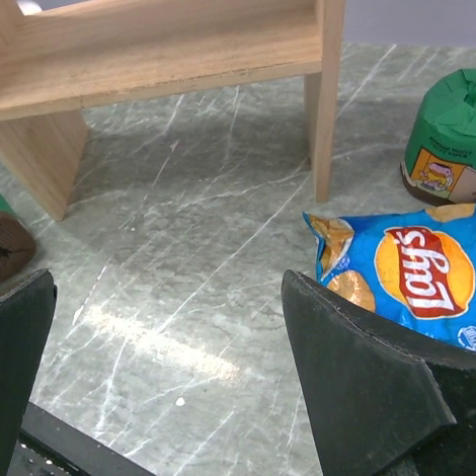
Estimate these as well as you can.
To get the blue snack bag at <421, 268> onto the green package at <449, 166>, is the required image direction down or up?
up
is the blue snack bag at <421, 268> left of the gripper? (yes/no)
no
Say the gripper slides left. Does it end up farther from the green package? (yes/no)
yes
